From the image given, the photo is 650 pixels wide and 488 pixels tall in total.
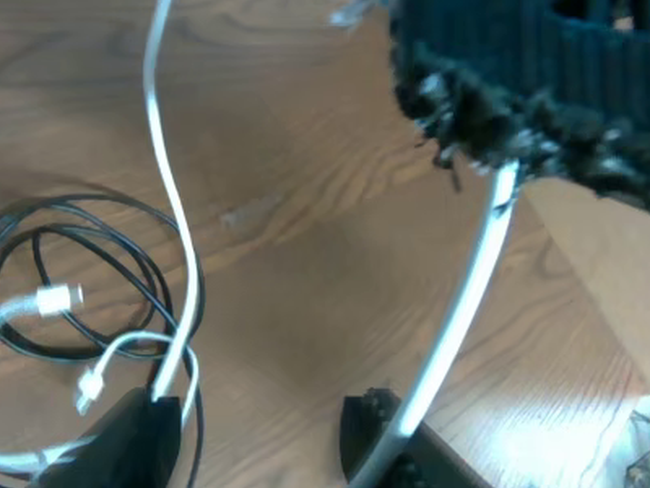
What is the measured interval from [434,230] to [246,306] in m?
0.317

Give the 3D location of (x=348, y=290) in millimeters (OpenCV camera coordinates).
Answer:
(23, 50, 588)

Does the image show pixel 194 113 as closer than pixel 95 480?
No

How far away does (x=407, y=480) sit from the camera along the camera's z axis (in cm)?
6.5

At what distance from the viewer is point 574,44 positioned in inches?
2.17

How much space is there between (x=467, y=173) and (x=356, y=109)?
0.210 m

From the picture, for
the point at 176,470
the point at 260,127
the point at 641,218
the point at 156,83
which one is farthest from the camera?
the point at 641,218

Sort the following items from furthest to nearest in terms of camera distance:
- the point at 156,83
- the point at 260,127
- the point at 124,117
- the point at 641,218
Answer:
the point at 641,218, the point at 260,127, the point at 156,83, the point at 124,117

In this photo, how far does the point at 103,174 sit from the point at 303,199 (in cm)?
22.4

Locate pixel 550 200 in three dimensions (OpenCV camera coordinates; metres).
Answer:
(0.348, -0.068, 0.871)

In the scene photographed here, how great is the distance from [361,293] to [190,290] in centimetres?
20.4

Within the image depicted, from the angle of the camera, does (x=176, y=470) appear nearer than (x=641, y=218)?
Yes

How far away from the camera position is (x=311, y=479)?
477mm

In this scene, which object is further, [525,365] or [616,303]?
[616,303]

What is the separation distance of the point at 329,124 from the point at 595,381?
0.526 metres

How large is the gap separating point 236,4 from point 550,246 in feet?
1.961

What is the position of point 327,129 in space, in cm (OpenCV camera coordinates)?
(0.1, -14.5, 67.1)

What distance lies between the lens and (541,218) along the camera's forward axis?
2.915 ft

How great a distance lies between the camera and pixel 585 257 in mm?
865

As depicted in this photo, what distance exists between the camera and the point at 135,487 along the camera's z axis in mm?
65

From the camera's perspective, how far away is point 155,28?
21.33 inches

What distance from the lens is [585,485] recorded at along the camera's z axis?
69.8cm

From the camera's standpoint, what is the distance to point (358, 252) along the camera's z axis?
0.618m
